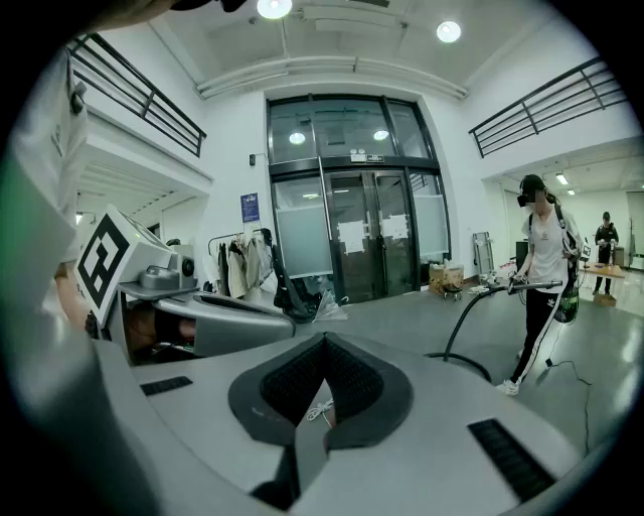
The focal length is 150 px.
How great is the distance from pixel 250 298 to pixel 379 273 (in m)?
2.316

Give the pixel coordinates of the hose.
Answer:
[464,316]

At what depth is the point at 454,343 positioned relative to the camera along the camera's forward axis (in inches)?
49.09

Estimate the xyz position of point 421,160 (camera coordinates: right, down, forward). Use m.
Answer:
(2.089, -2.086, 2.631)

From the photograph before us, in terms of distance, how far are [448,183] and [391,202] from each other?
145.0 cm

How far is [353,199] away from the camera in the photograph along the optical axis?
269.2 centimetres

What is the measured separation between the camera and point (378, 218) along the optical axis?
2.738 metres

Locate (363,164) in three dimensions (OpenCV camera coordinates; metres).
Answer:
(0.753, -1.765, 2.591)

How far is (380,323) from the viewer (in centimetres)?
202.9

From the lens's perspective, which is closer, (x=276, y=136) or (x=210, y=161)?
(x=210, y=161)

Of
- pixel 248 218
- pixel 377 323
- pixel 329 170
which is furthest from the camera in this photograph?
pixel 329 170

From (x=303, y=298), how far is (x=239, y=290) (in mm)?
1394

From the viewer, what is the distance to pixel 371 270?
2.825 metres

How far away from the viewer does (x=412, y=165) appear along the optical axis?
2632 millimetres

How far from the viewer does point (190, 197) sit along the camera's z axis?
2.185 meters

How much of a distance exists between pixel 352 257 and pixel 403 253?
3.376 ft

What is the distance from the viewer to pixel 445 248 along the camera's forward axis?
2876 mm

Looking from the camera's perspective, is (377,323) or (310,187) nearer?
(377,323)
